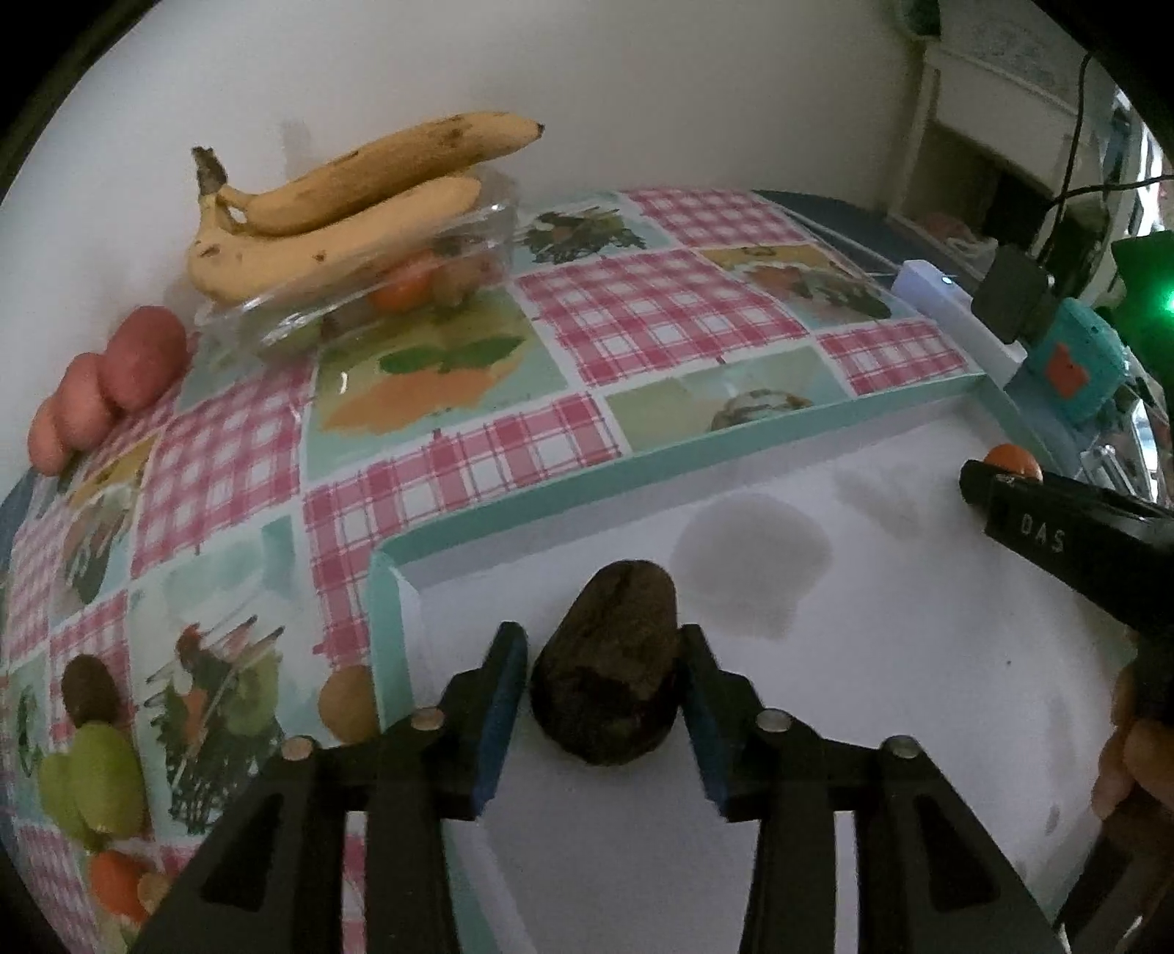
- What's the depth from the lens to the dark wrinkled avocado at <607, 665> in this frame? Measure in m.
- 0.096 m
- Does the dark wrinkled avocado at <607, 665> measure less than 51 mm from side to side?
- yes
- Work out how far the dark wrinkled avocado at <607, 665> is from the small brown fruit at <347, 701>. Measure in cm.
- 7.3 cm
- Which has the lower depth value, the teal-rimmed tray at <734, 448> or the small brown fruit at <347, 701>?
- the small brown fruit
